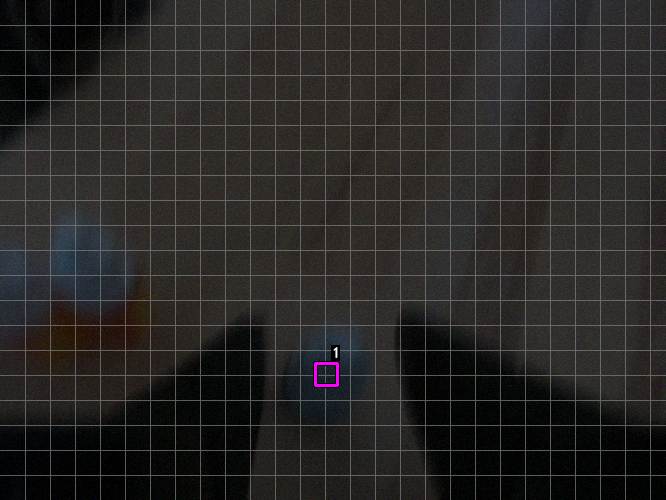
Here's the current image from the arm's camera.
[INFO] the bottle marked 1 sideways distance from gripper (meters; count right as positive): -0.002
